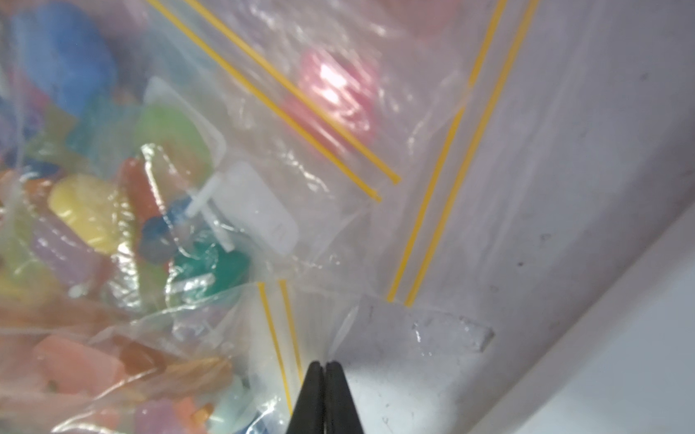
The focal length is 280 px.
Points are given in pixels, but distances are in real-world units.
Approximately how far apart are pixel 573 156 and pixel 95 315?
130 millimetres

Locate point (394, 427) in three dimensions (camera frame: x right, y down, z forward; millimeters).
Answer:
(17, 72, 102)

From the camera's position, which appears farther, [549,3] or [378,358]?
[378,358]

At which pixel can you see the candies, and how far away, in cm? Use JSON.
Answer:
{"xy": [83, 208], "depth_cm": 6.5}

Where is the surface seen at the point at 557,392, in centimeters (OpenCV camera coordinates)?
(6.2, 4.9, 8.6)

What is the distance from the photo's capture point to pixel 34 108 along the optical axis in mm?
58

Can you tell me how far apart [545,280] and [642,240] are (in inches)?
0.86

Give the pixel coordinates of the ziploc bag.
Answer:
(366, 233)

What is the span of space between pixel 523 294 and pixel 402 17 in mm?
73

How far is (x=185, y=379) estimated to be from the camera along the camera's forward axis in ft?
0.295

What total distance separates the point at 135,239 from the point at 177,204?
0.015m

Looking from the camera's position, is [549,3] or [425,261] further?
[425,261]

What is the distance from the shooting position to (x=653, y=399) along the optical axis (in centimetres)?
8.3

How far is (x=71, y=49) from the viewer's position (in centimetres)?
5.3

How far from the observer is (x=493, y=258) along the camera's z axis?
78 millimetres

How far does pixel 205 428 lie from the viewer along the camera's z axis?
3.75 inches

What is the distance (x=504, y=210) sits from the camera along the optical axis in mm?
74

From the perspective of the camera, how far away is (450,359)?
91mm
